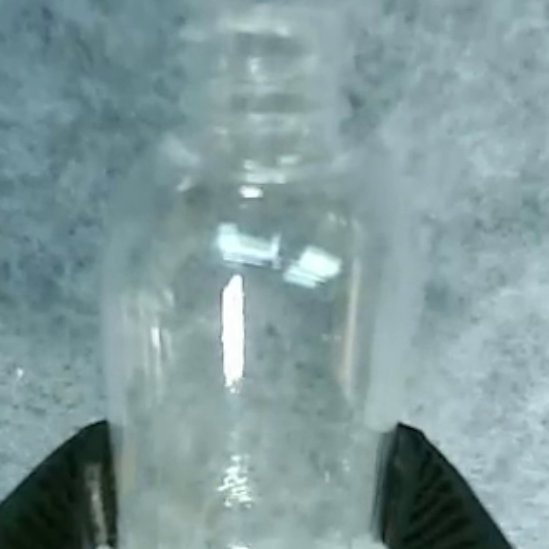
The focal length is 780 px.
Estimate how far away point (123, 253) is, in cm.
11.9
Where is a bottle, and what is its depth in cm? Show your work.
Position in the image: (253, 419)
Edge pixels: (107, 364), (378, 353)
Size in pixels = √((378 − 107)² + (364 − 353)²) = 271 px
Real size ≈ 4.4 cm
Distance from the camera = focal length × real size ÷ size in pixels = 780 × 4.4 ÷ 271 = 12.7 cm
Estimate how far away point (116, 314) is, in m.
0.124
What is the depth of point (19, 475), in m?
0.149
